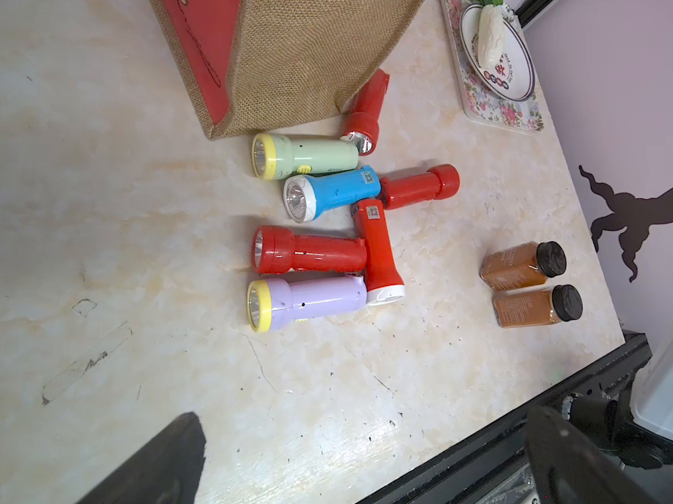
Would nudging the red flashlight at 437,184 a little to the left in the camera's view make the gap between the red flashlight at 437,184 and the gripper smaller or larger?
smaller
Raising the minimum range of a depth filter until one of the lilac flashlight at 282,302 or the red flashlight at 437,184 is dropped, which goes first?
the lilac flashlight
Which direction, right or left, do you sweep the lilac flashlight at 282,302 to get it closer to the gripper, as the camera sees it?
right
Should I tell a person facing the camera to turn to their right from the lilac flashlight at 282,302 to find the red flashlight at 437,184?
no
